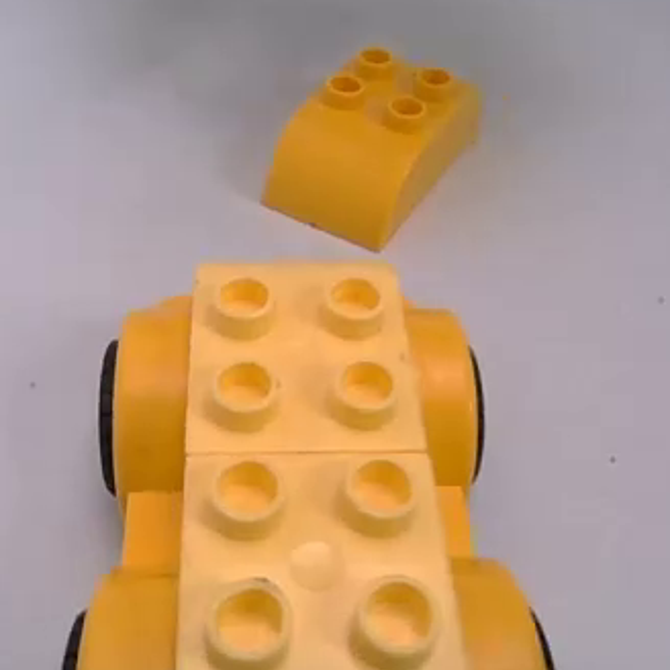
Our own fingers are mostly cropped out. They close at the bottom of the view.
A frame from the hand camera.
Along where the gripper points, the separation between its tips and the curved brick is 114 millimetres.
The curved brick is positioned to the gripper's right.
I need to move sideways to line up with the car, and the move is 3 millimetres to the left.
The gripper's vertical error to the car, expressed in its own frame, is 12 millimetres up.
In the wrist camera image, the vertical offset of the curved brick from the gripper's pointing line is 38 millimetres up.
